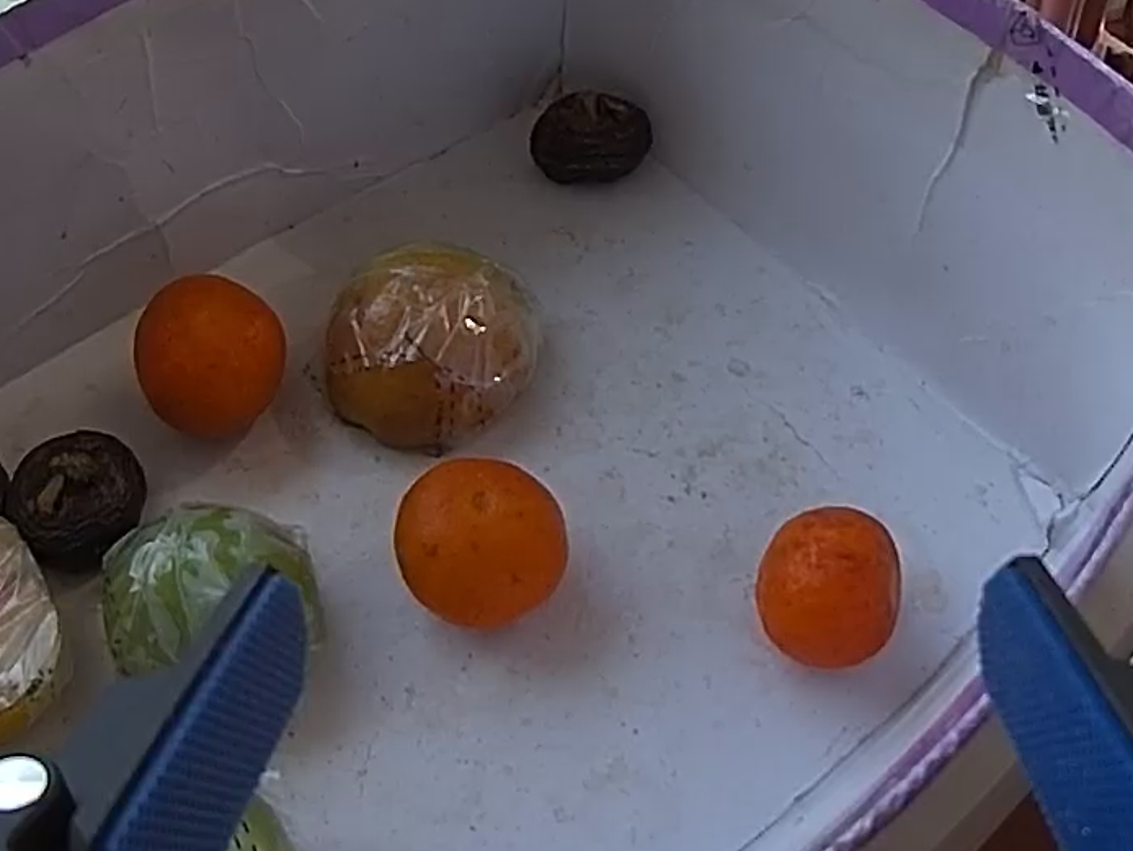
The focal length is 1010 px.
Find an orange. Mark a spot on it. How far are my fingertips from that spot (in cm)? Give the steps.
Where the fingertips would meet: pixel (655, 592), depth ≈ 12.9 cm
Orange: pixel (482, 533), depth ≈ 21.9 cm
Ahead = object depth − fingertip depth = 21.9 − 12.9 = 9.0 cm
Right of the fingertips ≈ -3.8 cm
Down from the fingertips ≈ 1.2 cm
Distance = √(ahead² + right² + down²) = √(9.0² + (-3.8)² + 1.2²) = 9.8 cm
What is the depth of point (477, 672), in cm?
23.0
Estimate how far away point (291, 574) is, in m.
0.223
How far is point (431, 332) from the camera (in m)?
0.260
